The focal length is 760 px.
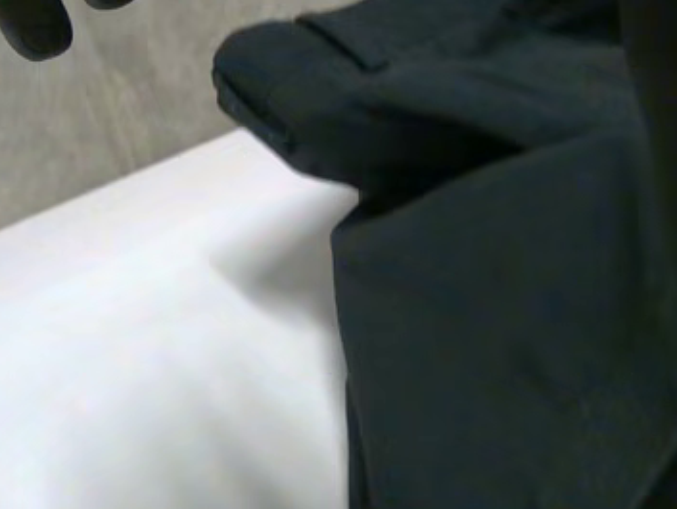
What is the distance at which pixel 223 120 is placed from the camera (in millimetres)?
748

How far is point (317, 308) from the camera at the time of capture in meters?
0.43

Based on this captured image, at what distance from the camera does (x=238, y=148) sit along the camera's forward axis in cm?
70.3

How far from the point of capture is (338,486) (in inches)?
12.50
